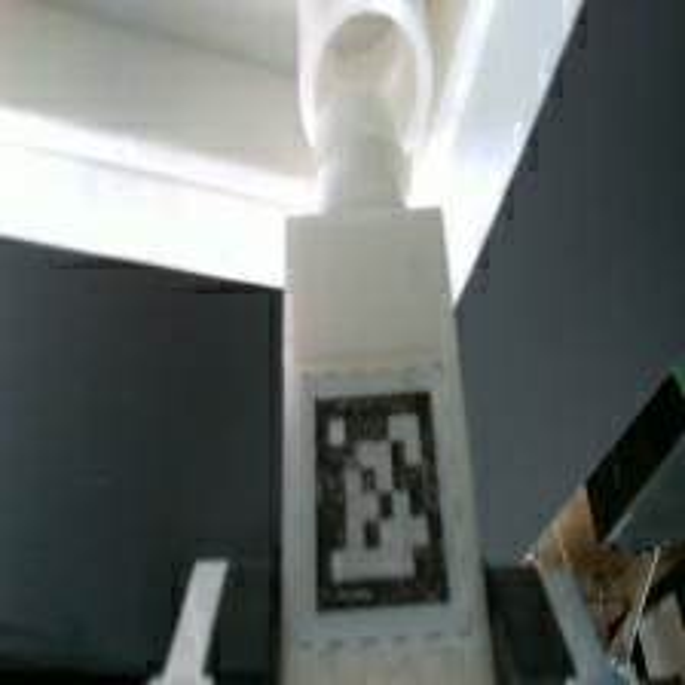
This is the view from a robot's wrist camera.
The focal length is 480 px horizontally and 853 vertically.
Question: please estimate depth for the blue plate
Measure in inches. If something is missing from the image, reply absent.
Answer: absent

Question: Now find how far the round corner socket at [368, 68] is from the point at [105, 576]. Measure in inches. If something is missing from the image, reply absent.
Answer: 10.8 in

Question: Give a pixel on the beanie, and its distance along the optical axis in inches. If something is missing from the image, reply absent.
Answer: absent

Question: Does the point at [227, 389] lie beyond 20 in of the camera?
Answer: no

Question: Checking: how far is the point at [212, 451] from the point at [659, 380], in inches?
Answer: 9.1 in

